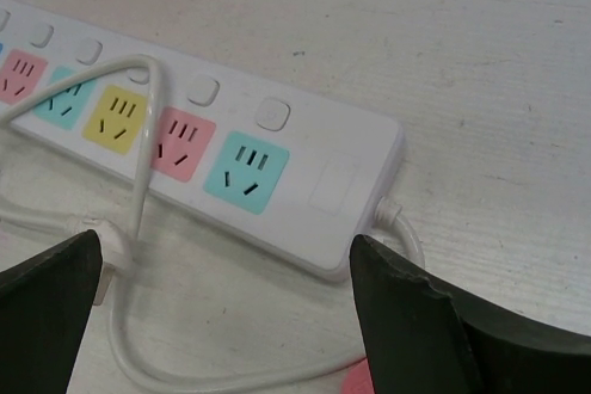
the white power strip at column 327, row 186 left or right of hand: right
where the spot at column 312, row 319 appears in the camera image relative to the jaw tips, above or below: below
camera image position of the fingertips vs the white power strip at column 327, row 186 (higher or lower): lower
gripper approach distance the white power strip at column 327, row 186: 5cm
